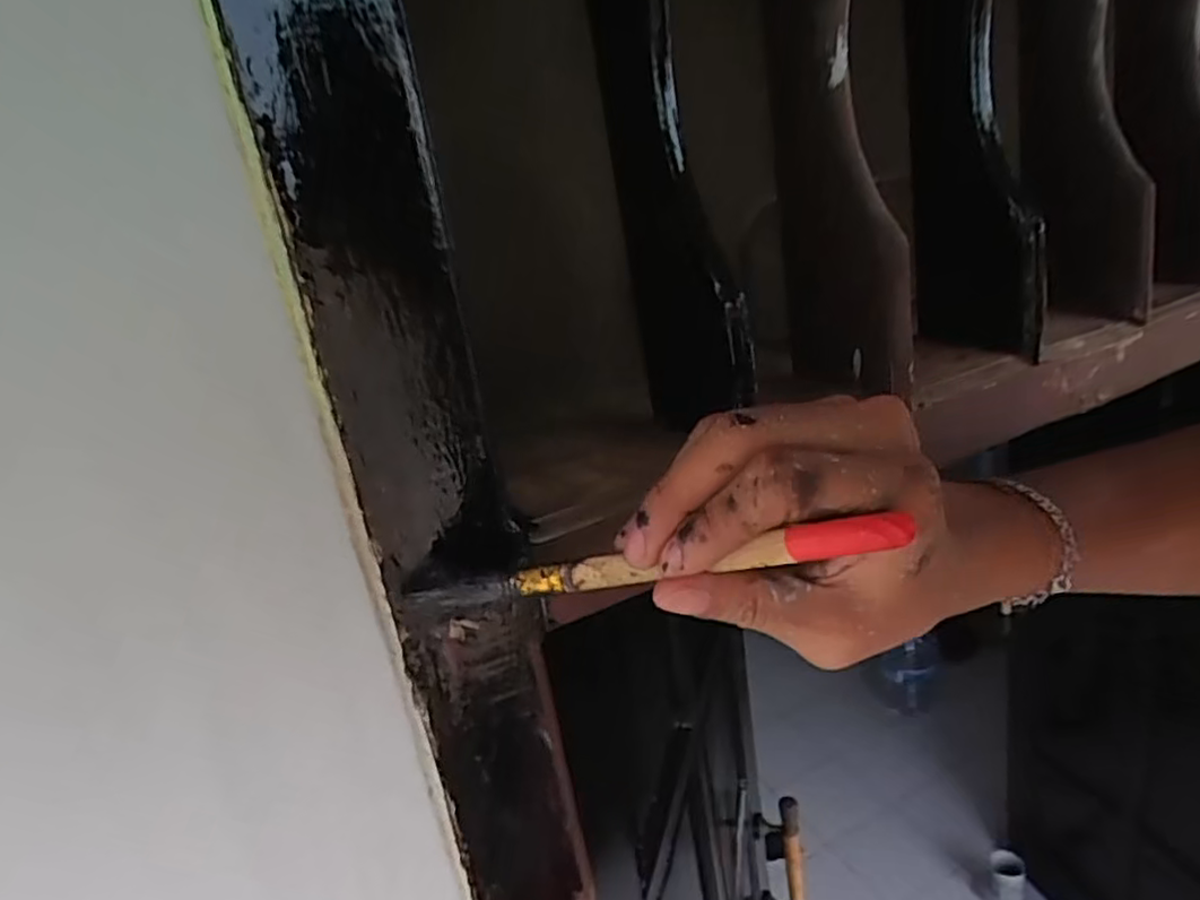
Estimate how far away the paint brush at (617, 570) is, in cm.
22.8
